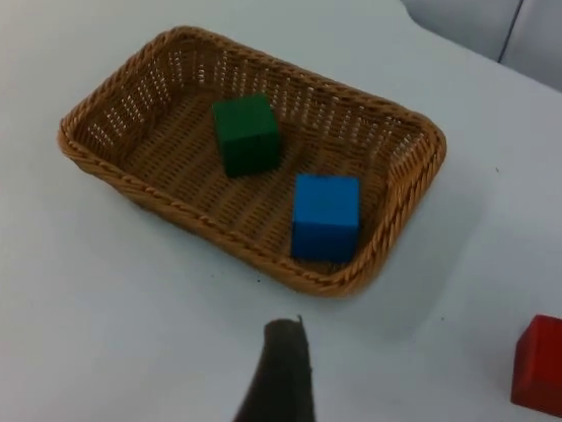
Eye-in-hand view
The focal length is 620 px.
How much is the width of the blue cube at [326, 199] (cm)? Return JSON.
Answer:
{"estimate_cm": 4.8}
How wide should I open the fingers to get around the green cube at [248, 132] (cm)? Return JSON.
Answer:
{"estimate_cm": 5.3}
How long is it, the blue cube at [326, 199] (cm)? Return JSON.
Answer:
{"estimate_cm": 6.9}
